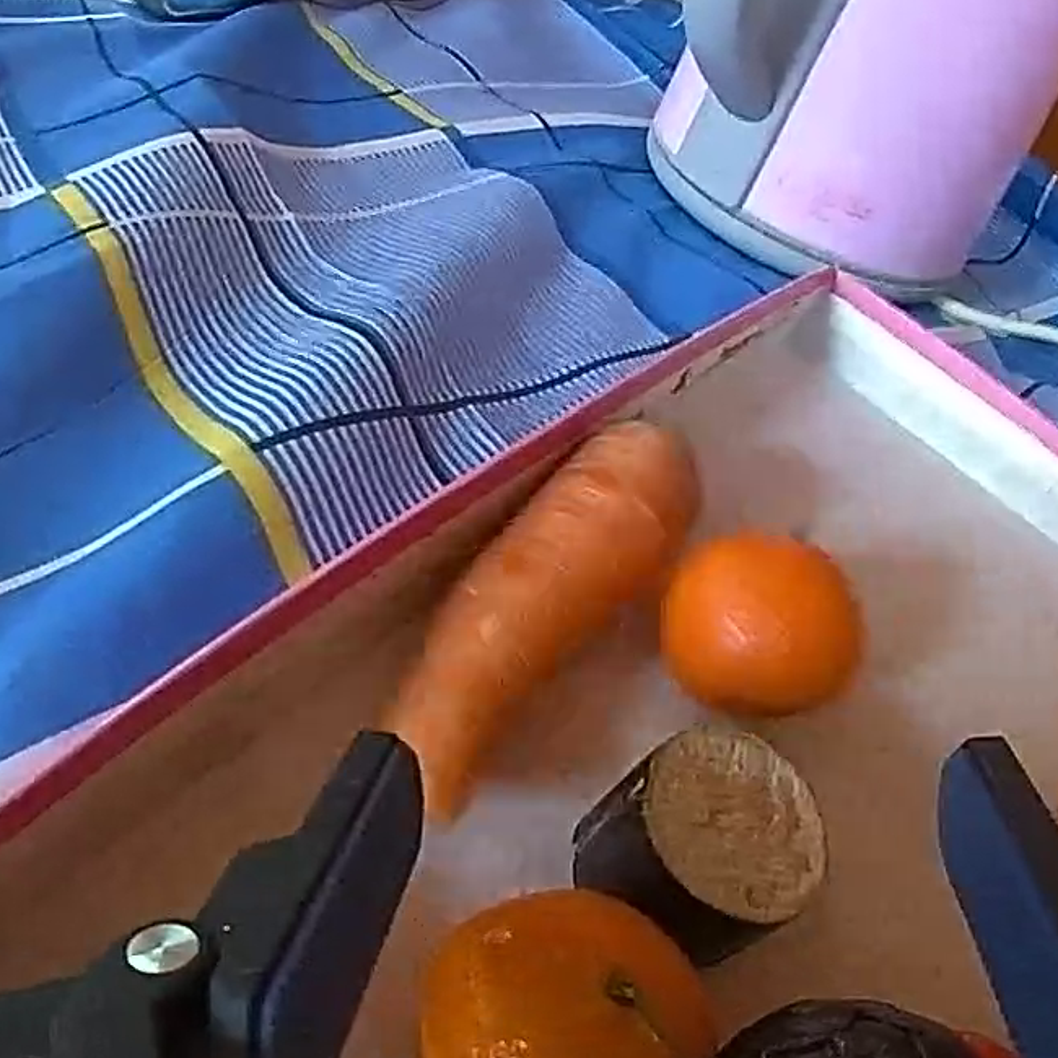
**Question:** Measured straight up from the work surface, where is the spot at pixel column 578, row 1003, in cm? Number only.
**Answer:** 3.2

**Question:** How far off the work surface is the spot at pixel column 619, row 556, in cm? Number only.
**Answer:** 2.5

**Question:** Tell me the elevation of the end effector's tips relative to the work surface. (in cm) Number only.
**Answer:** 4.3

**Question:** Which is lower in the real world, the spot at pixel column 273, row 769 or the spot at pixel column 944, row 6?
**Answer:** spot at pixel column 273, row 769

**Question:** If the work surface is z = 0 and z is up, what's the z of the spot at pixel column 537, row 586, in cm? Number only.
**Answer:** 2.3

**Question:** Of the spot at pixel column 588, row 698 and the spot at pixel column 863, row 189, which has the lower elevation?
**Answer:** spot at pixel column 588, row 698

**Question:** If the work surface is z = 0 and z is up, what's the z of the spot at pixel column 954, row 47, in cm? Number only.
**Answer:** 10.4

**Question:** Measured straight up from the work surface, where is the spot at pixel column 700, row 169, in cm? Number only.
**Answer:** 1.9

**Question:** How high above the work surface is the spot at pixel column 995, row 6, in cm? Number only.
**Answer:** 12.4

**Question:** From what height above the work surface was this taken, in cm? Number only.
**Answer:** 14.5

